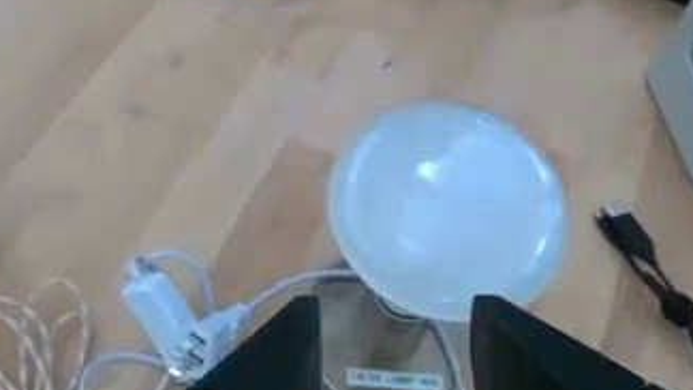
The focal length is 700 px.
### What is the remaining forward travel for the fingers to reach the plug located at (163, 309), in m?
Roughly 0.214 metres.

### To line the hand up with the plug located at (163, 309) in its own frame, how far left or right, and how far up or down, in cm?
Left by 9.5 centimetres, down by 11.8 centimetres.

